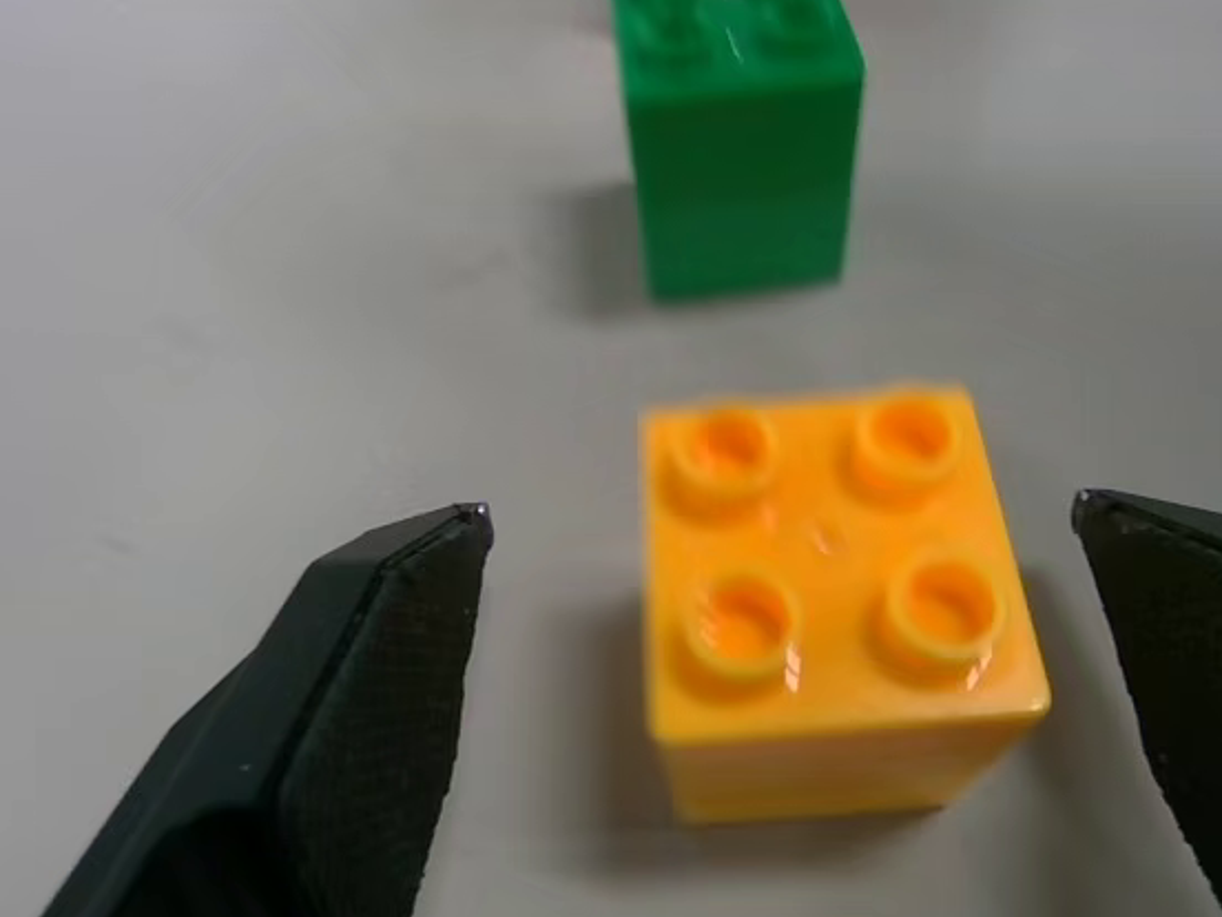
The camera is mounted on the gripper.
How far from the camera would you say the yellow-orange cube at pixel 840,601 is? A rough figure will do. Roughly 8 cm
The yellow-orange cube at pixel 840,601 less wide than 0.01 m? No
